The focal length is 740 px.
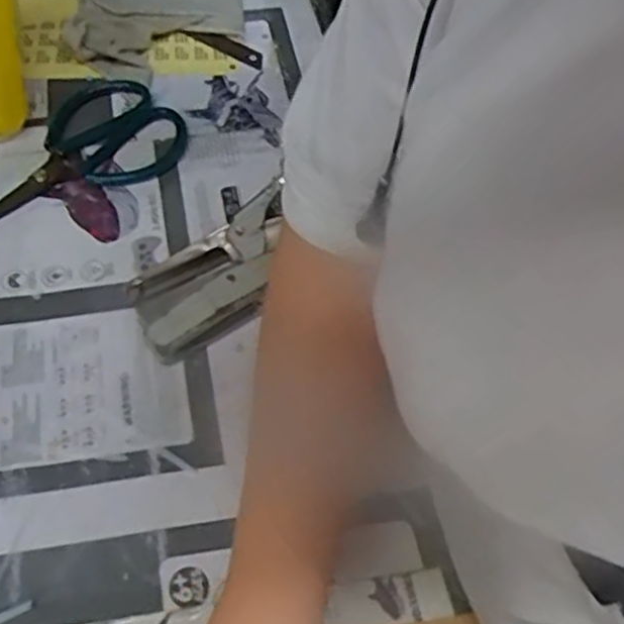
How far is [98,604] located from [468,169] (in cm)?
28.2

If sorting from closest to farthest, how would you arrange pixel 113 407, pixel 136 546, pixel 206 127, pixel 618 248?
pixel 618 248
pixel 136 546
pixel 113 407
pixel 206 127

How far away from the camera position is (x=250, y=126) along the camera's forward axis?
1.727 ft

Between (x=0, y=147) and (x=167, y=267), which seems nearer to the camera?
(x=167, y=267)

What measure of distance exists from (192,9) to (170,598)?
0.44 meters

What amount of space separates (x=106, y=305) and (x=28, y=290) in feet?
0.16

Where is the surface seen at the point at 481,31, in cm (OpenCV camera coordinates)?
(4.3, -7.3, 19.3)

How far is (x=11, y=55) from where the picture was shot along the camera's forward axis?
1.453 ft

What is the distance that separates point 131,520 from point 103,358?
0.10 metres

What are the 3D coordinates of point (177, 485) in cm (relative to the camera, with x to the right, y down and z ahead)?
(-7.2, 9.1, 39.0)

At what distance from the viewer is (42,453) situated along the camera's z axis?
0.39 meters

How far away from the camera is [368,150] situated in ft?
0.96

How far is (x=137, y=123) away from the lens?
50.9 centimetres

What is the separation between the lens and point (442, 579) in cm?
38.2

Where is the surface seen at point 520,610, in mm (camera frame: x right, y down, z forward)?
(84, 121, 318)

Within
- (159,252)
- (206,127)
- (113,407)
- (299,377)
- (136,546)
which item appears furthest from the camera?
(206,127)

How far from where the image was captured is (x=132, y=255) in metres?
0.46

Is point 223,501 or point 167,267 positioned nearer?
point 223,501

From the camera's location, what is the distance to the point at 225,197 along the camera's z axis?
493 mm

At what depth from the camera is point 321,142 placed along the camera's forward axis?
317mm

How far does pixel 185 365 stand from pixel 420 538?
157 millimetres

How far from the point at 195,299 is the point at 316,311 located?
0.13m

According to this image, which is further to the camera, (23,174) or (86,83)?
(86,83)
